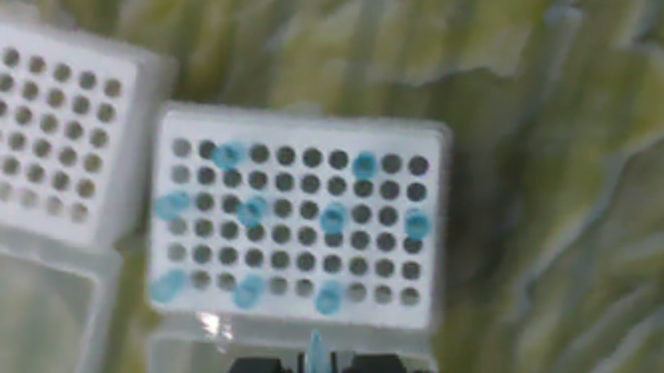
distance camera the partly filled white tip holder at pixel (302,218)
Answer in a sentence. From the lens, the partly filled white tip holder at pixel (302,218) is about 353 mm away.
Can you tell how far the spot at (258,126) is from the camera? Answer in a sentence. The spot at (258,126) lies at roughly 349 mm from the camera.
How far is the spot at (236,242) to the partly filled white tip holder at pixel (302,218)? Answer in a sentence. The straight-line distance between the spot at (236,242) and the partly filled white tip holder at pixel (302,218) is 28 mm.
How far does the spot at (236,242) lie from the point of view of this shot? Answer in a sentence. The depth of the spot at (236,242) is 357 mm.
How far into the scene is the spot at (192,168), counting from the camera? Answer in a sentence. In camera coordinates, the spot at (192,168) has a depth of 354 mm.
Tell me the distance from the viewpoint to the spot at (60,120). Answer in a sentence. From the lens, the spot at (60,120) is about 356 mm away.
